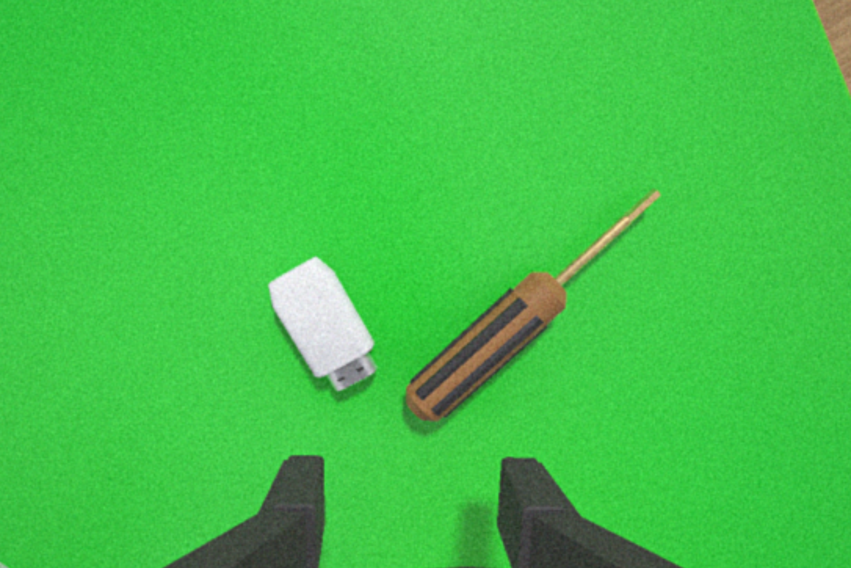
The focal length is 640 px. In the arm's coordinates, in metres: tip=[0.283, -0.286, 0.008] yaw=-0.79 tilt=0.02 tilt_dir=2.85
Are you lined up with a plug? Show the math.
Plug: pixel (323, 324)
Going straight down, the gripper lands at: (406, 428)
Gap right in the image ≈ -0.024 m
Gap up in the image ≈ 0.035 m
Image right, in the arm's axes = (cos(yaw), sin(yaw)) = (cos(-0.79), sin(-0.79)) = (0.704, -0.710)
Image up, in the arm's axes = (-sin(yaw), cos(yaw)) = (0.710, 0.704)
Move = gap right · image right + gap up · image up = -0.024 · (0.704, -0.710) + 0.035 · (0.710, 0.704) = (0.008, 0.042) m
Target = tip + move = (0.283, -0.286) + (0.008, 0.042) = (0.291, -0.244) m
Distance to move = √(0.008² + 0.042²) = 0.043 m
Lined up (within 0.02 m)? 0.043 ≥ 0.02, so no
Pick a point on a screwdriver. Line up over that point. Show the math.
Screwdriver: pixel (502, 331)
Going straight down, the gripper lands at: (406, 428)
Gap right in the image ≈ 0.025 m
Gap up in the image ≈ 0.034 m
Image right, in the arm's axes = (cos(yaw), sin(yaw)) = (cos(-0.79), sin(-0.79)) = (0.704, -0.710)
Image up, in the arm's axes = (-sin(yaw), cos(yaw)) = (0.710, 0.704)
Move = gap right · image right + gap up · image up = 0.025 · (0.704, -0.710) + 0.034 · (0.710, 0.704) = (0.042, 0.006) m
Target = tip + move = (0.283, -0.286) + (0.042, 0.006) = (0.325, -0.280) m
Distance to move = √(0.042² + 0.006²) = 0.042 m
Lined up to begin with (within 0.02 m)? 0.042 ≥ 0.02, so no
